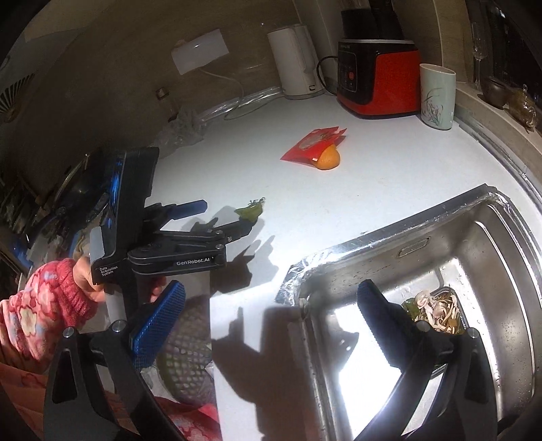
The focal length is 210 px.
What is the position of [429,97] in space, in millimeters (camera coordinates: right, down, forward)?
(327, -260, 275)

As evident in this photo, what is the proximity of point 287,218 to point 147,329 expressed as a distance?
0.241m

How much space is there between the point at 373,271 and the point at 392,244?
67 mm

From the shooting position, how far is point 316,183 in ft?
1.043

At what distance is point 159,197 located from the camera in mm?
463

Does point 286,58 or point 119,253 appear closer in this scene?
point 119,253

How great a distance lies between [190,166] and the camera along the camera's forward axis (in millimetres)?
505

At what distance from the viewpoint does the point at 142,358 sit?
6.0cm

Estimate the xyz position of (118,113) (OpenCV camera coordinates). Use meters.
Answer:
(-0.628, -0.456, 0.601)

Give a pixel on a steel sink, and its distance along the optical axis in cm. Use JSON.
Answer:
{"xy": [373, 237], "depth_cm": 23.1}

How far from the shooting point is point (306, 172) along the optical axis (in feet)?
1.119

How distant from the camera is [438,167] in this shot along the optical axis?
25.7 cm

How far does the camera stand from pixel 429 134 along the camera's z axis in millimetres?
312

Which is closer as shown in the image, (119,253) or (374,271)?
(119,253)

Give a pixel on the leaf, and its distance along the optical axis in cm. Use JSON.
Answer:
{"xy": [251, 212], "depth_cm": 30.9}

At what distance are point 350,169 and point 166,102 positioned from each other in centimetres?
68.1

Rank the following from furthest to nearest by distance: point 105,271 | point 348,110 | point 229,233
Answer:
point 348,110
point 229,233
point 105,271

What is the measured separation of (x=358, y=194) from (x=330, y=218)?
0.058m

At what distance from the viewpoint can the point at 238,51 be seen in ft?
1.787
